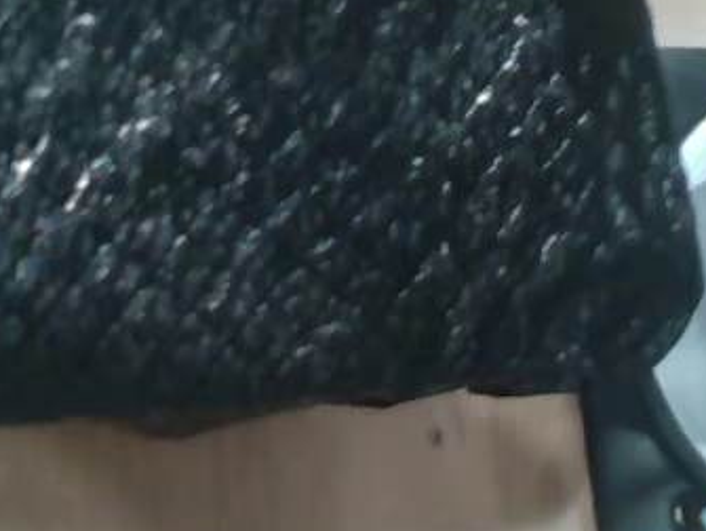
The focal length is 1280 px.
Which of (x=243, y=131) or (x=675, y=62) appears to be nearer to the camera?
(x=243, y=131)

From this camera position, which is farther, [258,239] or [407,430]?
[407,430]

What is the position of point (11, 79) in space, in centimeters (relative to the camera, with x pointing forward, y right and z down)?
(19.5, -5.2, -2.8)

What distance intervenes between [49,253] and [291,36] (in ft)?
0.176

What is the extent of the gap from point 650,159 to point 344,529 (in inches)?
4.84

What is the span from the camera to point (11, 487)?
0.284m

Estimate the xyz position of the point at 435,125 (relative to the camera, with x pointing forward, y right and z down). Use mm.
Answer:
(216, 14, -24)

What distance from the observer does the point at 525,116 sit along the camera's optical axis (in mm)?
222

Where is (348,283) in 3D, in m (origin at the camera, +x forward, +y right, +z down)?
(0.207, -0.001, 0.003)

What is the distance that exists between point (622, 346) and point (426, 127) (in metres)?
0.052

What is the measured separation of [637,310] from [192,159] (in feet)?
0.274

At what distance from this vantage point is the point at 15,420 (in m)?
0.195

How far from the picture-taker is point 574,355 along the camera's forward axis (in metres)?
0.222

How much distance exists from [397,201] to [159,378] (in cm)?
4.8

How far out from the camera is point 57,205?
0.634ft

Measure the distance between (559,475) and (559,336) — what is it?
11.3cm

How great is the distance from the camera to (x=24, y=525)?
0.931 feet

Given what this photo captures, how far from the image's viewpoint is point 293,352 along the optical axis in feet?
0.669

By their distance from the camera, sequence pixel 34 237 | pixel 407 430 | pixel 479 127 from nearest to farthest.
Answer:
pixel 34 237
pixel 479 127
pixel 407 430

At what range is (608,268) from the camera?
225 millimetres

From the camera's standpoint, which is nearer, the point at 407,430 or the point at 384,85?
the point at 384,85

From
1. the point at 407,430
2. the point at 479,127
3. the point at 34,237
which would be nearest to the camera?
the point at 34,237

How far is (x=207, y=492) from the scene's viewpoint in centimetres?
29.7
